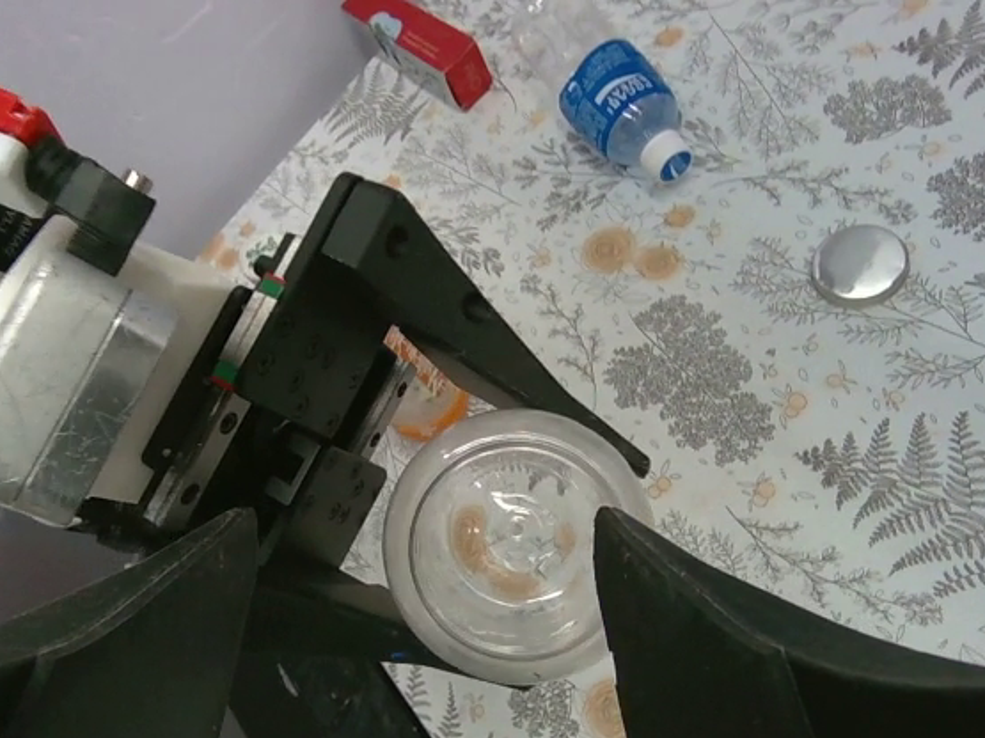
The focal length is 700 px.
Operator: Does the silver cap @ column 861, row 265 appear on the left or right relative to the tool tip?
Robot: Right, no doubt.
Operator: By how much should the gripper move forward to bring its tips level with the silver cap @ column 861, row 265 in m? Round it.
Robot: Approximately 0.28 metres.
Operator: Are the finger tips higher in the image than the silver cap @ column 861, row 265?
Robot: No.
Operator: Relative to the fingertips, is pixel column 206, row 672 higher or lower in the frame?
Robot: Pixel column 206, row 672 is lower in the frame.
